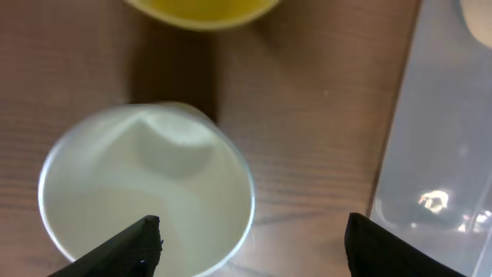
Q: Drag the pale round plastic cup at column 146, row 161 horizontally toward the nearest side edge of the frame. Which of its sides is at the back, left or right?
A: right
Q: If the gripper ignored the item closer to the image's top edge, which of the pale round plastic cup at column 146, row 161 or the yellow cup at column 195, row 15 would it pick?
A: the pale round plastic cup
Q: If a waterline drawn on the image rose steadily from its bottom edge, which of the pale round plastic cup at column 146, row 161 or the yellow cup at column 195, row 15 would it reach last?
A: the yellow cup
